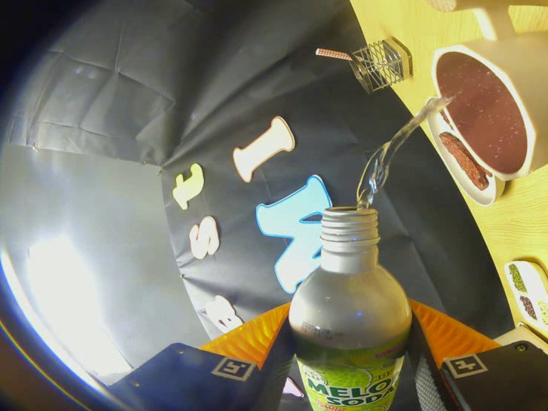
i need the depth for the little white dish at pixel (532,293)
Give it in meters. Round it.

0.15 meters

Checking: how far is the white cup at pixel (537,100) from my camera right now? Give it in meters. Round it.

0.03 meters

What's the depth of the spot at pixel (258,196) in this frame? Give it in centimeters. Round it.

84 centimeters

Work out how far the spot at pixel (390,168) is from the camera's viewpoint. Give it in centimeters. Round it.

56 centimeters

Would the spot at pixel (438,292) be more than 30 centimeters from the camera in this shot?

yes

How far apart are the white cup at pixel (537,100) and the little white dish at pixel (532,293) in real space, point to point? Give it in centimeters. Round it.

32 centimeters

